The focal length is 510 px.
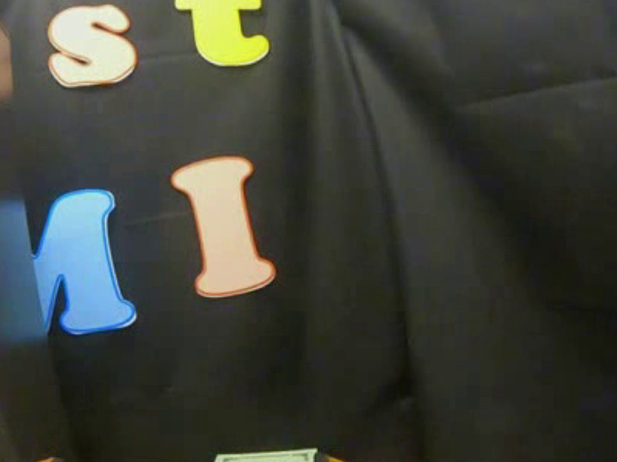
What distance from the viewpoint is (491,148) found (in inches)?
29.76

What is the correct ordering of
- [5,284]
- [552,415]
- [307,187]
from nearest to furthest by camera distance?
[5,284] → [552,415] → [307,187]

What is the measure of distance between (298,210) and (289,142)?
147mm

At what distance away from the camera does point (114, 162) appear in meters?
0.822

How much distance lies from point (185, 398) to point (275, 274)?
301 millimetres

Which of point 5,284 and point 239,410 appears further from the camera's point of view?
point 239,410

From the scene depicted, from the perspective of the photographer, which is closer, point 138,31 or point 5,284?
point 5,284

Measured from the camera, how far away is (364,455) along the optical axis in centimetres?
86.2

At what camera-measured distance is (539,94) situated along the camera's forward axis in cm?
68.9

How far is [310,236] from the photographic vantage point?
2.940 ft

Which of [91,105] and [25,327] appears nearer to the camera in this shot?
[25,327]

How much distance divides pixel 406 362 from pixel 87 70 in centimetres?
87.0

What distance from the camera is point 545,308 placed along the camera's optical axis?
710mm

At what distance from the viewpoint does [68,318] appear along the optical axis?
756 millimetres

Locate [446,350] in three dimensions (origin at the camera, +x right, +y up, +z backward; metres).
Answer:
(0.248, -0.227, -0.810)

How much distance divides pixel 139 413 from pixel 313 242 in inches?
18.66

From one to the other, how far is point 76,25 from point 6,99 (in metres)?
0.365

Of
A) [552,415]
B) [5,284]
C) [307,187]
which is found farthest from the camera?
[307,187]

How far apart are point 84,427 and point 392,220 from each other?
0.694m

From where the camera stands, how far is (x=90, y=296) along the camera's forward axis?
30.43 inches

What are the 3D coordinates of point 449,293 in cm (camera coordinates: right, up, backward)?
(24.5, -11.5, -81.0)

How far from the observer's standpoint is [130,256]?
808 millimetres

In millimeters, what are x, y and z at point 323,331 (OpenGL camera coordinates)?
(31, -207, -881)
